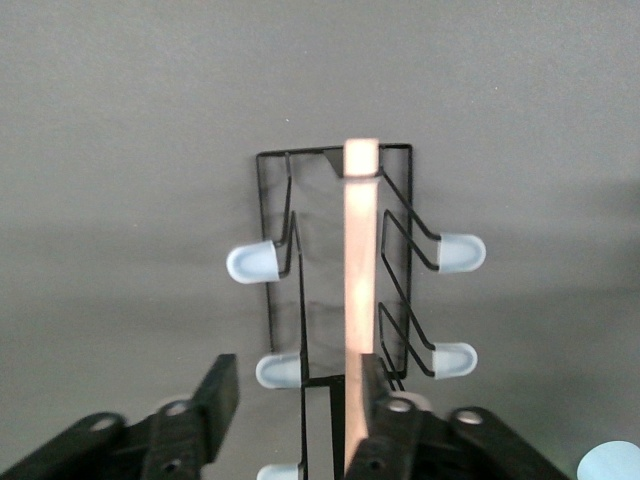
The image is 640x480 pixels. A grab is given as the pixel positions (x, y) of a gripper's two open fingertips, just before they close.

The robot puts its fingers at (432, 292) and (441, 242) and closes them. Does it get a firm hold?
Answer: No

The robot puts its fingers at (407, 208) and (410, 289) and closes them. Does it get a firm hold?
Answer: No

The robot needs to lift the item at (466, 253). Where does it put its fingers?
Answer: [[433, 277], [441, 218]]

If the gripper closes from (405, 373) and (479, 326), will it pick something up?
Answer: Yes

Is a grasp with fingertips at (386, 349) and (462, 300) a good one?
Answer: No

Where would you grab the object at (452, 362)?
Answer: [[446, 385], [447, 315]]

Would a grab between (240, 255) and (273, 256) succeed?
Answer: No

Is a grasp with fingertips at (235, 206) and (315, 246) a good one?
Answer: No

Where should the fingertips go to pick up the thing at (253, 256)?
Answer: [[253, 229], [259, 284]]

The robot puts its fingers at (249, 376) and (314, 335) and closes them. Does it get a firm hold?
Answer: Yes

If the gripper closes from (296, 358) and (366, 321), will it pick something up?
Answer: No

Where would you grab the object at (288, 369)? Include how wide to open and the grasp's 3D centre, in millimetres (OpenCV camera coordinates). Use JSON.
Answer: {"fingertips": [[249, 366], [318, 361]], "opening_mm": 68, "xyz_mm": [-38, 116, 376]}

